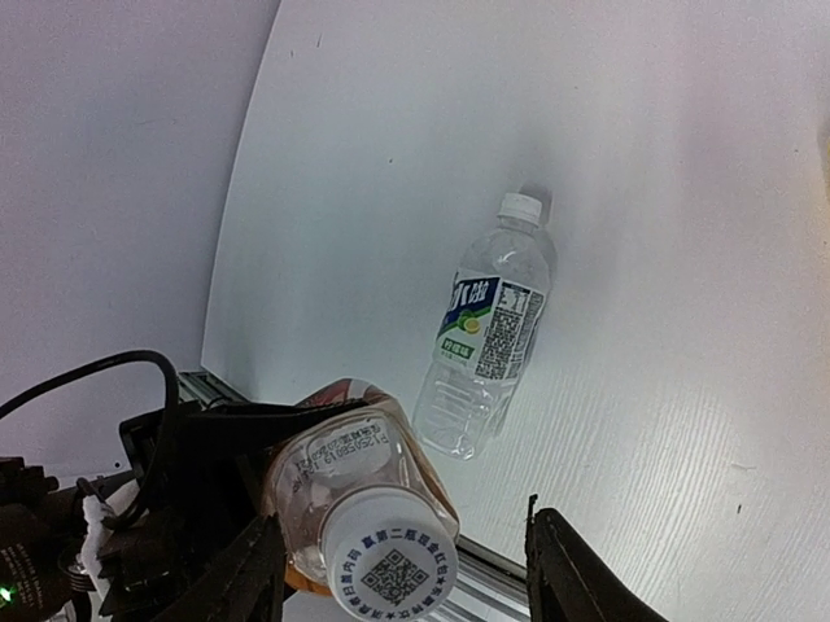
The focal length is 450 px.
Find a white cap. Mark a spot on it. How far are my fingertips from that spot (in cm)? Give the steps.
Where the fingertips would meet: pixel (403, 539), depth ≈ 9.3 cm
White cap: pixel (516, 206), depth ≈ 31.1 cm
Forward = object depth - fingertip depth = 31.1 - 9.3 = 21.8 cm
Right of the fingertips ≈ 8.1 cm
Down from the fingertips ≈ -12.8 cm
Total distance = √(forward² + right² + down²) = √(21.8² + 8.1² + (-12.8)²) = 26.5 cm
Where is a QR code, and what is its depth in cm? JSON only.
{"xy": [396, 577], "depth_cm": 8.7}
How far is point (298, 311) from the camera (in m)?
0.525
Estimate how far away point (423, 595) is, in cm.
8.7
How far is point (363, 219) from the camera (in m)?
0.463
